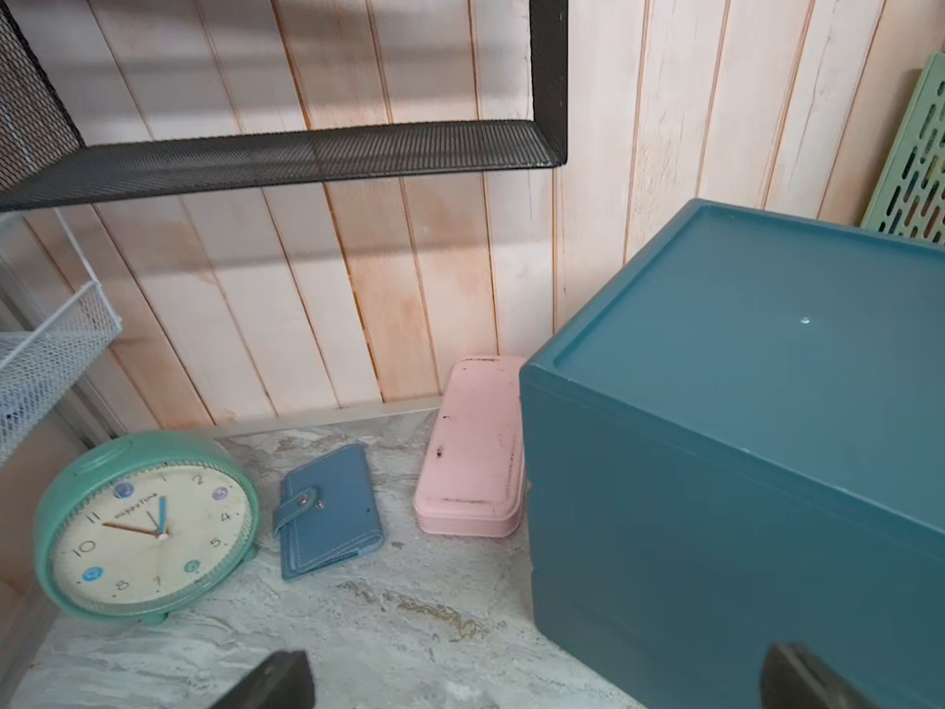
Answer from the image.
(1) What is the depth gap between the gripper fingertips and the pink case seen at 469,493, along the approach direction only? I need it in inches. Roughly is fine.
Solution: approx. 10 in
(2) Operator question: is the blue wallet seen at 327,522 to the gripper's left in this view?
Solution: yes
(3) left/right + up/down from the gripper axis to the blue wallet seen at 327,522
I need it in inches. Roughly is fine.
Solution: left: 7 in, then down: 7 in
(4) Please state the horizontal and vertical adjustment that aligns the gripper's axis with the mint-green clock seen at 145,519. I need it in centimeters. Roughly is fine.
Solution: left: 26 cm, then down: 13 cm
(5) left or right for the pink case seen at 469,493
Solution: left
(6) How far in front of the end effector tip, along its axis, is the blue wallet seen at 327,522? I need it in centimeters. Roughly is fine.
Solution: approx. 24 cm
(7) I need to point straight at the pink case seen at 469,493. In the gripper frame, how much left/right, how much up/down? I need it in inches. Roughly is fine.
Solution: left: 2 in, then down: 6 in
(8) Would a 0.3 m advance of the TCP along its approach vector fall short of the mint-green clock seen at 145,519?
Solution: no
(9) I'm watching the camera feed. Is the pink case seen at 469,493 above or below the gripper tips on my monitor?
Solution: above
